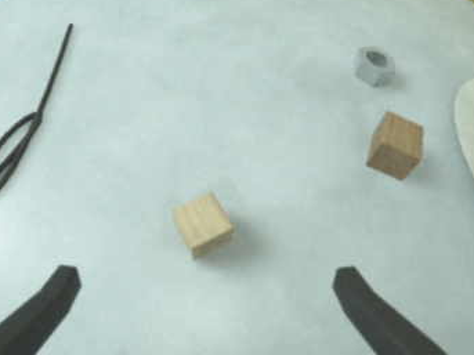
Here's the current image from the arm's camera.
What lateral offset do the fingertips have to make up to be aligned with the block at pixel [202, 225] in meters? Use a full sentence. The side offset from the fingertips to the block at pixel [202, 225] works out to 0.003m left.
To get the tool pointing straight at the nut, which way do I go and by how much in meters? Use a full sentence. The alignment correction needed for the nut in the tool frame is 0.157m right and 0.076m up.
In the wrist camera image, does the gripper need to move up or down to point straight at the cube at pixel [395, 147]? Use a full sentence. For the fingers to point right at the cube at pixel [395, 147], the wrist-cam view says move up.
